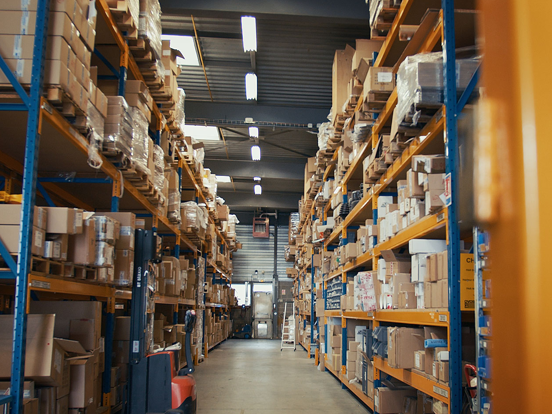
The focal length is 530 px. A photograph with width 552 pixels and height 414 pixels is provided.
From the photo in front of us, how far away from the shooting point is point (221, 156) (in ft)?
62.1

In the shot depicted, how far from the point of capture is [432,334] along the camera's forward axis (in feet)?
15.9

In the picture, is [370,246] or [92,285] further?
[370,246]

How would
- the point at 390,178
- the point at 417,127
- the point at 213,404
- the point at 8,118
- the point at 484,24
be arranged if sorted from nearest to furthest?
the point at 484,24
the point at 8,118
the point at 417,127
the point at 390,178
the point at 213,404

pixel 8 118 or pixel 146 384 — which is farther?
pixel 146 384

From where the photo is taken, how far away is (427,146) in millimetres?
5279

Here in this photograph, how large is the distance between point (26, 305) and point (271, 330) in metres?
22.0

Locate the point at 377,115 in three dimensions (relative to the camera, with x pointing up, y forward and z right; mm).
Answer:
(1231, 7188, 1353)

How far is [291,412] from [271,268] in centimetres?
1957

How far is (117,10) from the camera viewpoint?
5.61 meters

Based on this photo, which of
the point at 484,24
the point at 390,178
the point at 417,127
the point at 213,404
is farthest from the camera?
the point at 213,404

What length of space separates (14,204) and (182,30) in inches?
303

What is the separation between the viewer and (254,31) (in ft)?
31.3

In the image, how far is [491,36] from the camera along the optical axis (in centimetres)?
117

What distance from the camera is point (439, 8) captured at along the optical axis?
5.65 m

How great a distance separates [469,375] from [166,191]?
225 inches

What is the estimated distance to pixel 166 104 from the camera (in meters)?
8.26

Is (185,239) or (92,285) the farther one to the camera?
(185,239)

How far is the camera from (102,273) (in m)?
5.22

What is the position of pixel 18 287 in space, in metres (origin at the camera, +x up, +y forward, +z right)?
(-0.56, 3.59, -1.77)

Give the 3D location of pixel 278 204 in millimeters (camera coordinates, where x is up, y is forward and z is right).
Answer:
(110, 22875, 86)

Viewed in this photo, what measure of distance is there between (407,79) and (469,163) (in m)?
3.81

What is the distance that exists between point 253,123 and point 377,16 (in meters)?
7.99
